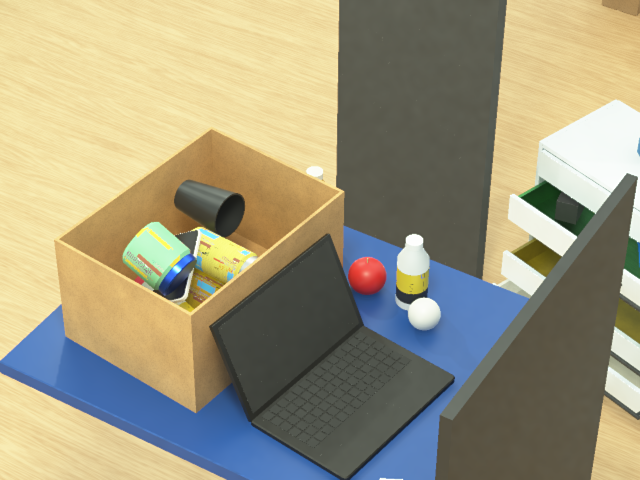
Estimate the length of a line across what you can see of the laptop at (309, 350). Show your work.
Actual span ≈ 32.9 cm
Opposite edges: (256, 290), (389, 442)
Apparent span = √((389 − 256)² + (442 − 290)²) = 202 px
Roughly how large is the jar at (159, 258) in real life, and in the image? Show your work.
Actual span ≈ 10.6 cm
Opposite edges: (135, 237), (183, 279)
Apparent span = √((183 − 135)² + (279 − 237)²) = 64 px
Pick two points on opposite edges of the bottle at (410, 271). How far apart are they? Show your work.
Actual span ≈ 5.4 cm
Opposite edges: (397, 271), (428, 273)
Apparent span = √((428 − 397)² + (273 − 271)²) = 31 px
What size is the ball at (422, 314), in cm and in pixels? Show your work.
Actual span ≈ 5.5 cm
Opposite edges: (408, 314), (440, 314)
Apparent span = 440 − 408 = 32 px
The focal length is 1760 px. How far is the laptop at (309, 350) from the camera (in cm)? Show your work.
Distance from the camera = focal length × actual span ÷ apparent span = 1760 × 32.9 ÷ 202 = 286.7 cm
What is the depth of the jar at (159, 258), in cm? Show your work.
Distance from the camera = focal length × actual span ÷ apparent span = 1760 × 10.6 ÷ 64 = 291.5 cm
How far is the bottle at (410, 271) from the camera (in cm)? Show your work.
Distance from the camera = focal length × actual span ÷ apparent span = 1760 × 5.4 ÷ 31 = 306.6 cm
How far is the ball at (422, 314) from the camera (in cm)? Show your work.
Distance from the camera = focal length × actual span ÷ apparent span = 1760 × 5.5 ÷ 32 = 302.5 cm
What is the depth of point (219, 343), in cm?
283.8
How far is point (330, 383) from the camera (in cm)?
296.3
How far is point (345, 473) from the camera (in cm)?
280.9
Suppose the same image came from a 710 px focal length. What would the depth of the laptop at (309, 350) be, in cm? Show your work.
Distance from the camera = focal length × actual span ÷ apparent span = 710 × 32.9 ÷ 202 = 115.6 cm
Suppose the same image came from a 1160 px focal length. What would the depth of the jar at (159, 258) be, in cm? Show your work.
Distance from the camera = focal length × actual span ÷ apparent span = 1160 × 10.6 ÷ 64 = 192.1 cm
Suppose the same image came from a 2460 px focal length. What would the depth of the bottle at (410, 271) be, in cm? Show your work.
Distance from the camera = focal length × actual span ÷ apparent span = 2460 × 5.4 ÷ 31 = 428.5 cm
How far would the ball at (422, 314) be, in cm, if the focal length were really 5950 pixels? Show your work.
Distance from the camera = focal length × actual span ÷ apparent span = 5950 × 5.5 ÷ 32 = 1022.7 cm
